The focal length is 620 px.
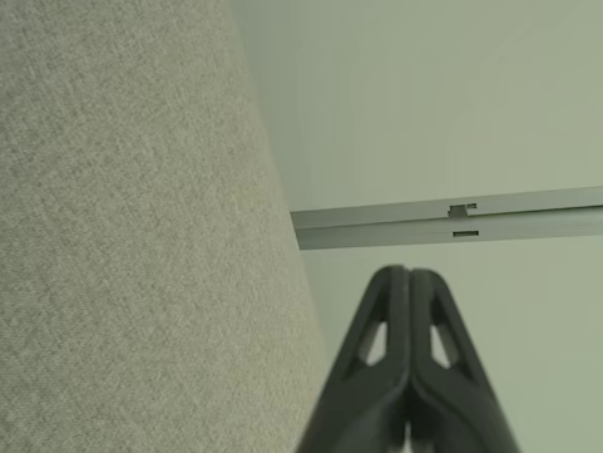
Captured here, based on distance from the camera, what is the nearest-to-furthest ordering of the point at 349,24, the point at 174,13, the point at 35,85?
the point at 35,85, the point at 174,13, the point at 349,24

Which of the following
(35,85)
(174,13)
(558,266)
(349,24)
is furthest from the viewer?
(558,266)

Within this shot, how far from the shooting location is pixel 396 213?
0.772 m

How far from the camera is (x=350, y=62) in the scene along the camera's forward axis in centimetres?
65.8

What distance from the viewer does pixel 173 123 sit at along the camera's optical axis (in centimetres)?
28.2

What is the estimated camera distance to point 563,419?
2.965 ft

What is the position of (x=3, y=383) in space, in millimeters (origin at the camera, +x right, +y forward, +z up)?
(-81, 179, -43)

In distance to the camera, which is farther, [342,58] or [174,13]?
[342,58]

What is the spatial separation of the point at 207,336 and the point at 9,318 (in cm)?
11.9

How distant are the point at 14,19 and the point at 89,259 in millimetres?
76

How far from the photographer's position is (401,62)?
646mm

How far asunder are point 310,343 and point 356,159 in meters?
0.335

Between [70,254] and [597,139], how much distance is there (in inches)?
23.84

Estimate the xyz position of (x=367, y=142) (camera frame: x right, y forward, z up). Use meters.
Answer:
(0.077, 0.718, 0.097)

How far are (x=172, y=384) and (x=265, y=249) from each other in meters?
0.132

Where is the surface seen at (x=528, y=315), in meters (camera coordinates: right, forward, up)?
(0.308, 0.812, -0.121)

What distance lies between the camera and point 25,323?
0.619 feet

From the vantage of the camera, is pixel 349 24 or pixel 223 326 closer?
pixel 223 326

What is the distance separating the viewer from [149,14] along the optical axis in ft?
0.891

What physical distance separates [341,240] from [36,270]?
62.5 centimetres

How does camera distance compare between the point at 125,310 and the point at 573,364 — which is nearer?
the point at 125,310

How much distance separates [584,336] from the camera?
2.661 feet

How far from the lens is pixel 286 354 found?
392 mm
